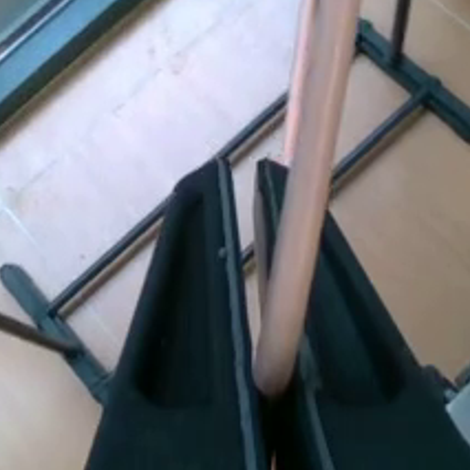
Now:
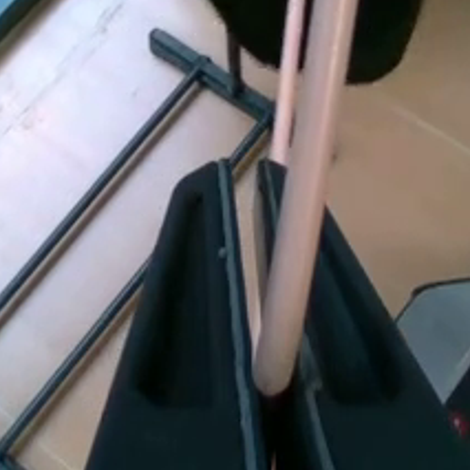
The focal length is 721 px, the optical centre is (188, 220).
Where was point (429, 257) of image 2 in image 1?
out of view
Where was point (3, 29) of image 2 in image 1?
out of view
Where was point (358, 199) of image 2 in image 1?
out of view
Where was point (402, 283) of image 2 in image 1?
out of view
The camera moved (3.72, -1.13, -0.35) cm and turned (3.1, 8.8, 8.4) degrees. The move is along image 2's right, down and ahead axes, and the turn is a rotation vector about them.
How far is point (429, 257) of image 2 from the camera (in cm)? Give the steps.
In image 1: out of view, so can't triangulate
Estimated depth ≈ 116.8 cm
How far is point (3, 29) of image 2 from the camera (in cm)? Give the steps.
In image 1: out of view, so can't triangulate
Estimated depth ≈ 136.1 cm
